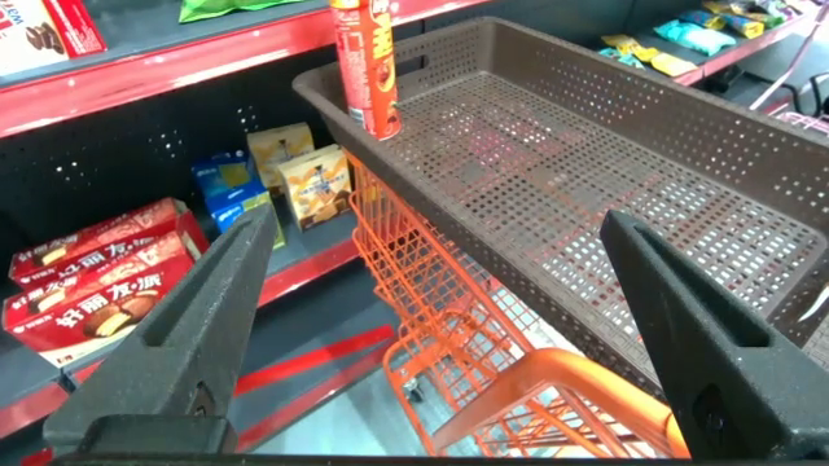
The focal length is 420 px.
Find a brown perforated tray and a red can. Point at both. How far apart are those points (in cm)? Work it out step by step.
Brown perforated tray: pixel (548, 137), depth ≈ 54.7 cm
Red can: pixel (355, 34), depth ≈ 45.7 cm
Offset in the image plane ≈ 25.6 cm
Depth offset = 54.7 − 45.7 = 9.0 cm
Total distance = √(offset in the image plane² + depth offset²) = √(25.6² + 9.0²) = 27.1 cm
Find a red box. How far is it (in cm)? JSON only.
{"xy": [79, 251], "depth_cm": 63.9}
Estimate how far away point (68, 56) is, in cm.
42.0
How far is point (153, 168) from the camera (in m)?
0.753
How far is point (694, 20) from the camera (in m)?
1.666
